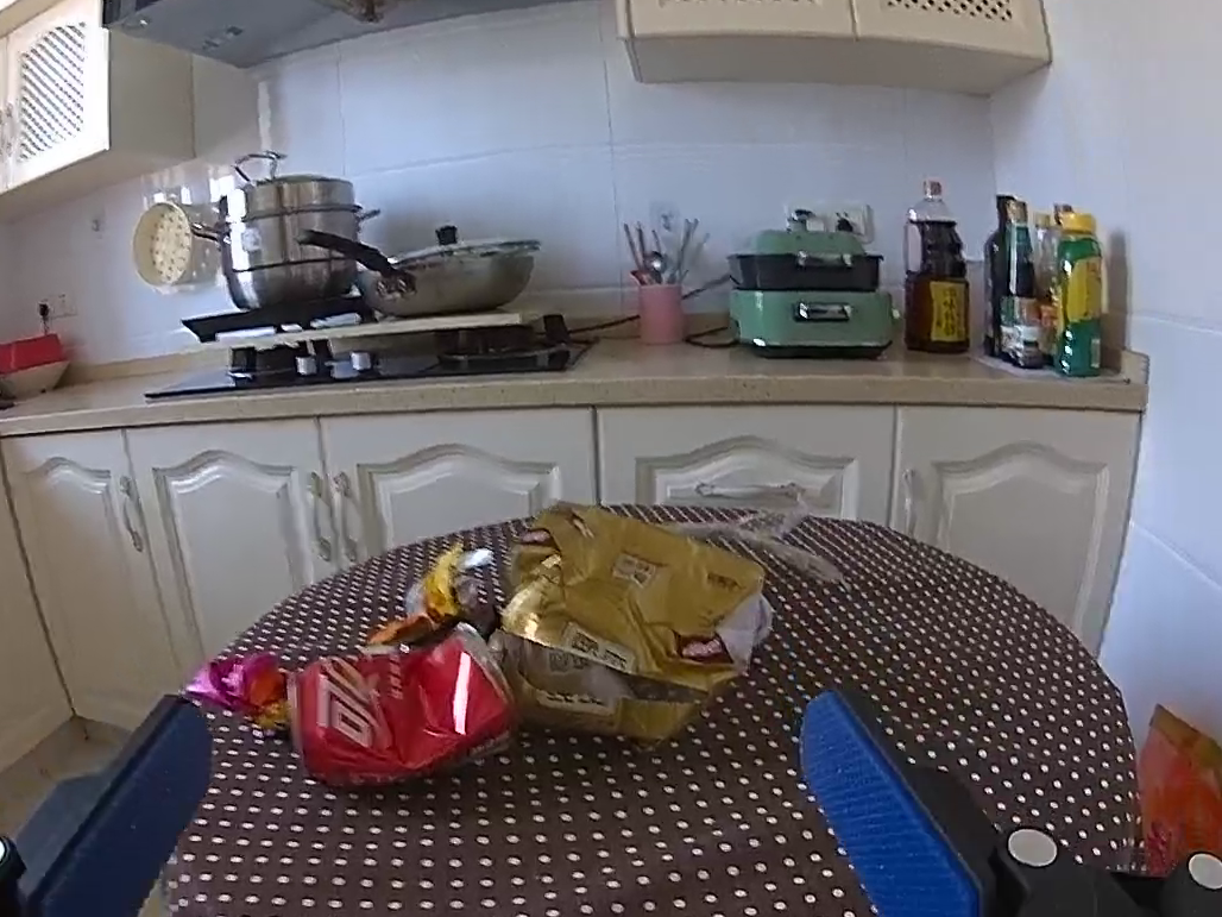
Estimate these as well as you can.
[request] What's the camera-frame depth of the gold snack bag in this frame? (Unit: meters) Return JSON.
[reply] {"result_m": 0.337}
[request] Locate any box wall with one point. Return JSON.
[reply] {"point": null}
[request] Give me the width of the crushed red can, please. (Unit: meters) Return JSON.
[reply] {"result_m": 0.100}
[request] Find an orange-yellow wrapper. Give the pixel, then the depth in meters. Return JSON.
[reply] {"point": [443, 590], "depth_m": 0.438}
